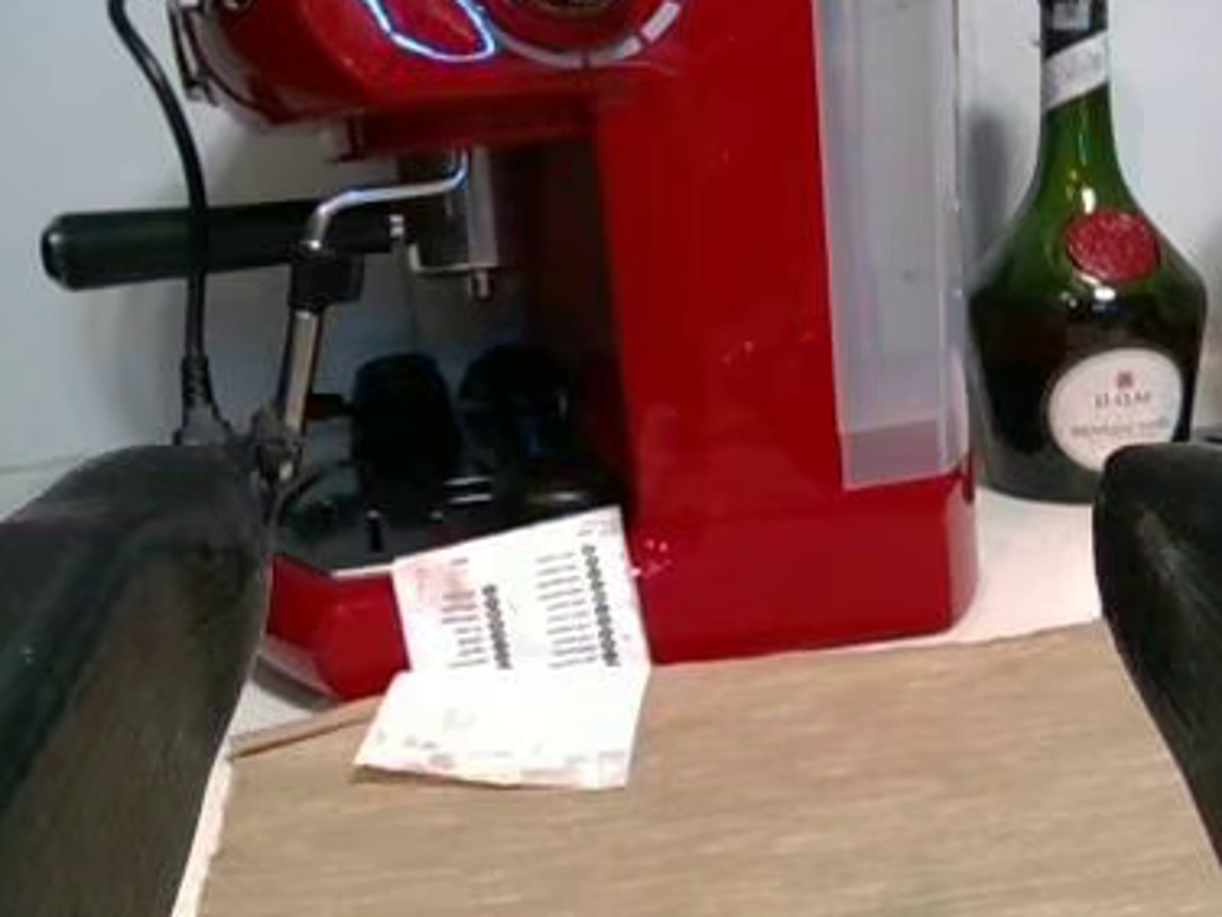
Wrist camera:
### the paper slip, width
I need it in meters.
The paper slip is approximately 0.075m in width.

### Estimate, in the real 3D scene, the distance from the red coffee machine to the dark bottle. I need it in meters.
The vector from the red coffee machine to the dark bottle has a length of 0.244m.

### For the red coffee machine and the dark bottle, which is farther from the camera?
Of the red coffee machine and the dark bottle, the one with the larger depth is the dark bottle.

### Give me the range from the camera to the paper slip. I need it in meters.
From the lens, the paper slip is about 0.398m away.

